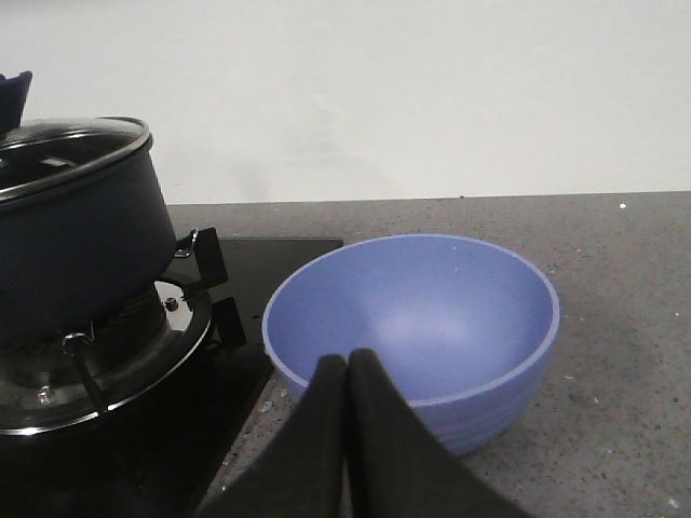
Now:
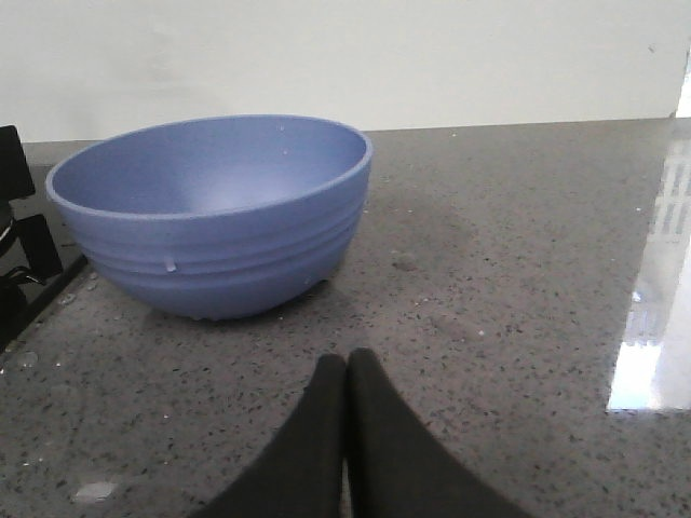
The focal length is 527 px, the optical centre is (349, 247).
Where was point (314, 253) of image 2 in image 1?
[504, 424]
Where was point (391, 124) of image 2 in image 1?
[550, 189]
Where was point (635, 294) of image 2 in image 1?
out of view
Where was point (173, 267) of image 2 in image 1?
hidden
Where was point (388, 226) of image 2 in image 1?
[559, 339]
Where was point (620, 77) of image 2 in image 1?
out of view
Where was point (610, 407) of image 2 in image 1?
out of view
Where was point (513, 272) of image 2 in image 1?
out of view
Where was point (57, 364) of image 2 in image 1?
hidden
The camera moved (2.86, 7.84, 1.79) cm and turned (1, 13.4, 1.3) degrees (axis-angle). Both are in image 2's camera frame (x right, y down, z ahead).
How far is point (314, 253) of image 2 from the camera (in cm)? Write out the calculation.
Match in image 1: (504, 424)
Lens distortion: small
With the camera's turn undone = (504, 424) rotated by (-1, -13.4, -1.3) degrees = (381, 425)
Shift in y = 425 − 253 = 172 px
Pixels from centre = 425 − 247 = 178 px
Depth = (focal length × move down − pixels from centre × move ahead) ÷ shift = (527 × 7.84 − 178 × 1.79) ÷ 172 = (4131.68 − 318.62) ÷ 172 = 3813.06 ÷ 172 = 22.2 cm
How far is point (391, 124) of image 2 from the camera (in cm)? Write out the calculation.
Match in image 1: (550, 189)
Lens distortion: small
With the camera's turn undone = (550, 189) rotated by (-1, -13.4, -1.3) degrees = (417, 198)
Shift in y = 198 − 124 = 74 px
Pixels from centre = 198 − 247 = -49 px
Depth = (focal length × move down − pixels from centre × move ahead) ÷ shift = (527 × 7.84 − (-49) × 1.79) ÷ 74 = (4131.68 − (-87.71)) ÷ 74 = 4219.39 ÷ 74 = 57.0 cm
